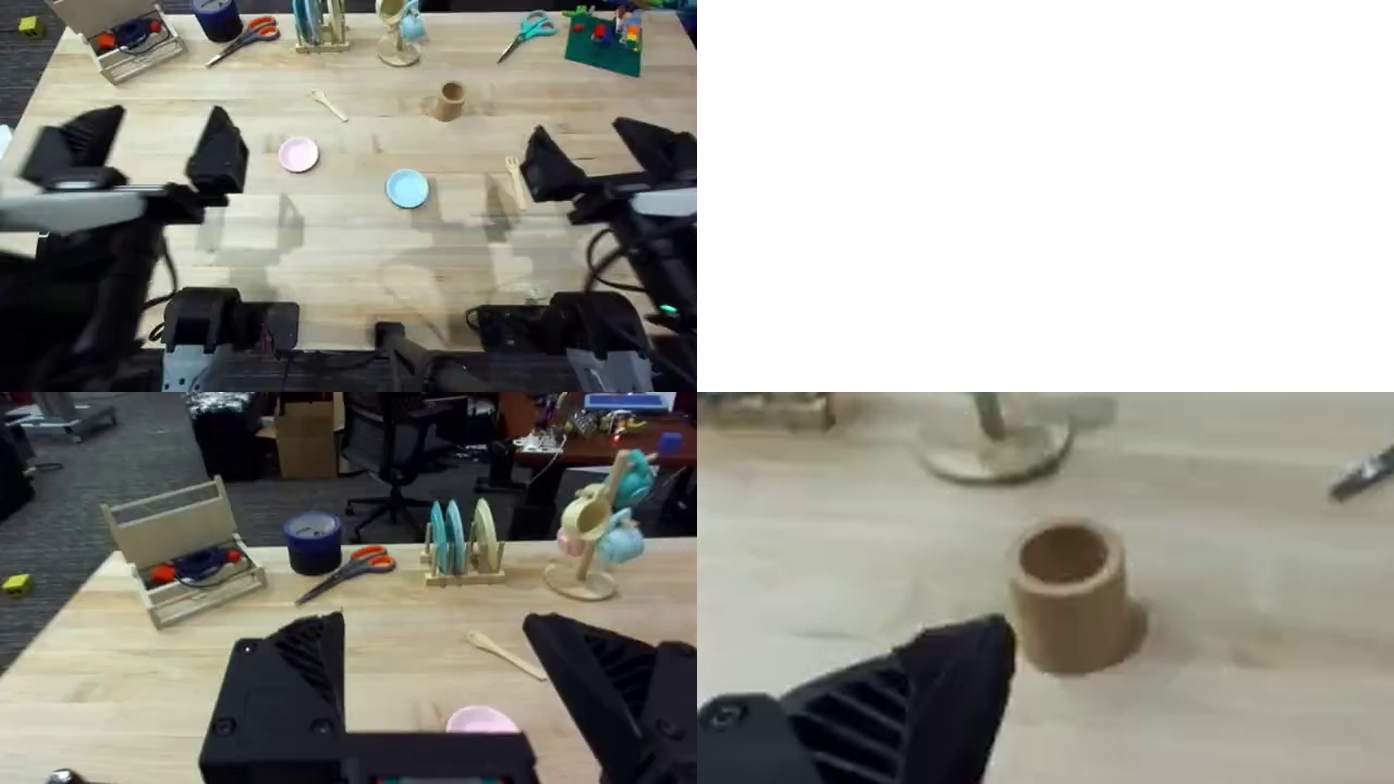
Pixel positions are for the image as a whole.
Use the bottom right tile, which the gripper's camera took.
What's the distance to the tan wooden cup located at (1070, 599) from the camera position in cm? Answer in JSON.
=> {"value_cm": 43.3}
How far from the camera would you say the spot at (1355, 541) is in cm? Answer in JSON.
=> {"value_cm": 51.7}
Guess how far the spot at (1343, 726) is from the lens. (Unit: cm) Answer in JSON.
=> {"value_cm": 42.4}
